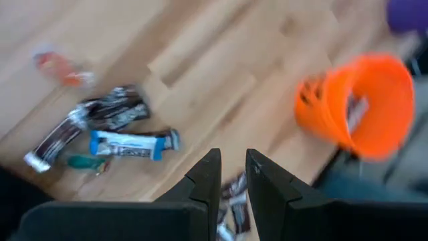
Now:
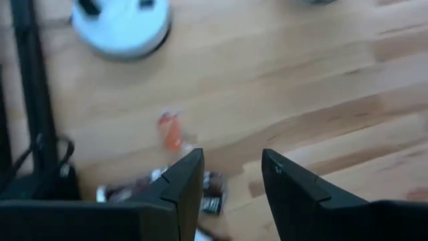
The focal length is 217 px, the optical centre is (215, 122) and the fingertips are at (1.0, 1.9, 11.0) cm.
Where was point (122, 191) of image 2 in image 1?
[51, 145]
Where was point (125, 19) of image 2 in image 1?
out of view
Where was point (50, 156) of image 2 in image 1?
out of view
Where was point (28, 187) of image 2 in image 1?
out of view
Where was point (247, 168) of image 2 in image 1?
[152, 67]
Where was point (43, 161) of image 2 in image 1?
out of view
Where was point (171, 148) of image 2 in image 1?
[69, 83]
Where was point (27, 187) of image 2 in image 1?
out of view
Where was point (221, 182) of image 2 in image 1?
[137, 90]
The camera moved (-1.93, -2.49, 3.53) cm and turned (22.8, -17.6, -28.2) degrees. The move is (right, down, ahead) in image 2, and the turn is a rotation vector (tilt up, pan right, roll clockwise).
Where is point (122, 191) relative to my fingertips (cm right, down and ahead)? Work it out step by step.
In image 1: (51, 145)
Lens distortion: small
Corrected for the turn = (51, 145) rotated by (-22.8, 17.6, 28.2) degrees = (119, 165)
Disparity in y = 165 - 191 = -26 px
Pixels from centre = 165 - 122 = 43 px
Depth = (focal length * move down - pixels from centre * move ahead) / disparity = (217 * (-2.49) - 43 * 3.53) / (-26) = (-540.33 - 151.79) / (-26) = -692.12 / (-26) = 26.6 cm
Right of the camera = (x - centre x) * depth / focal length = (122 - 215) * 26.6 / 217 = -11.4 cm
Down from the camera = (y - centre y) * depth / focal length = (191 - 122) * 26.6 / 217 = 8.5 cm
Offset = (right, down, depth) - fingertips = (-11.4, 8.5, 26.6) - (1.0, 1.9, 11.0) = (-12.4, 6.6, 15.6) cm
Between the fingers? no
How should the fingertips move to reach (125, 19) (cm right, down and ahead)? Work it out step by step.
In image 1: out of view, so can't triangulate
Depth: about 28.0 cm
Right of the camera = (x - centre x) * depth / focal length = (125 - 215) * 28.0 / 217 = -11.6 cm
Down from the camera = (y - centre y) * depth / focal length = (19 - 122) * 28.0 / 217 = -13.3 cm
Offset = (right, down, depth) - fingertips = (-11.6, -13.3, 28.0) - (1.0, 1.9, 11.0) = (-12.6, -15.2, 17.0) cm
Between the fingers? no
